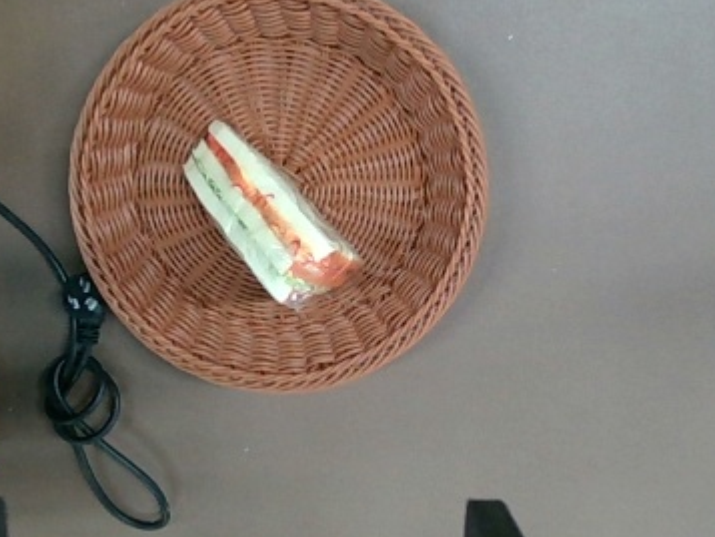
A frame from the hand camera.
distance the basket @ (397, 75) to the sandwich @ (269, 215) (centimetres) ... 14.2
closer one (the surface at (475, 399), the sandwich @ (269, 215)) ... sandwich @ (269, 215)
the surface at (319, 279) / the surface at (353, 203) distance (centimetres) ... 11.3
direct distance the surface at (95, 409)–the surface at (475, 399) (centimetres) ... 31.3
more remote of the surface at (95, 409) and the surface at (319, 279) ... surface at (95, 409)
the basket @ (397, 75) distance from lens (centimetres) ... 55.1
